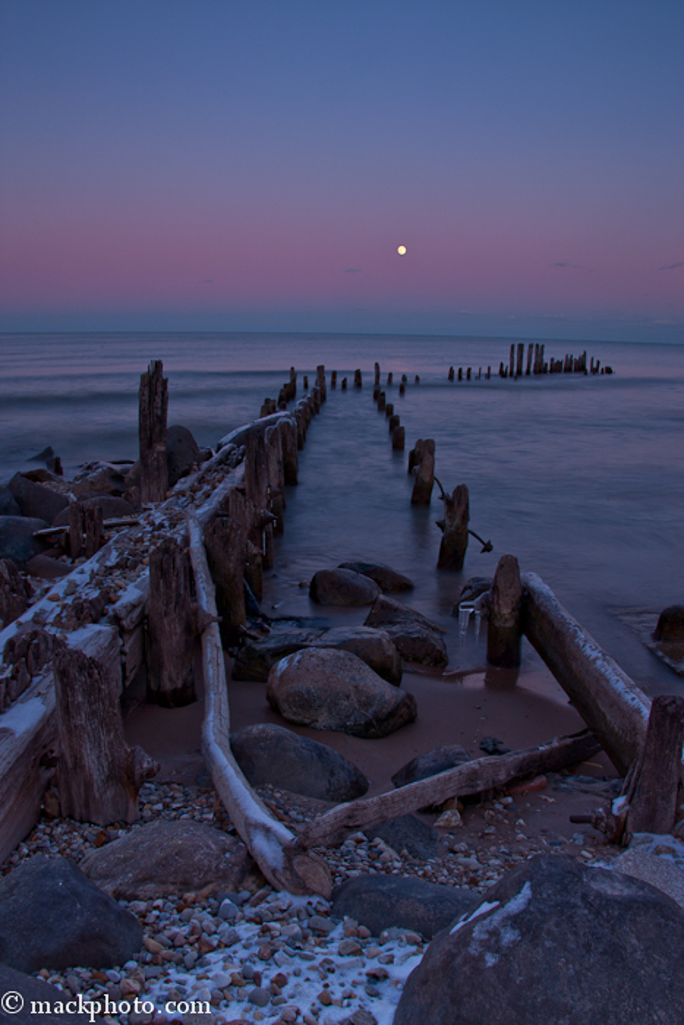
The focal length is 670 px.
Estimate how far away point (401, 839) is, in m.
3.387
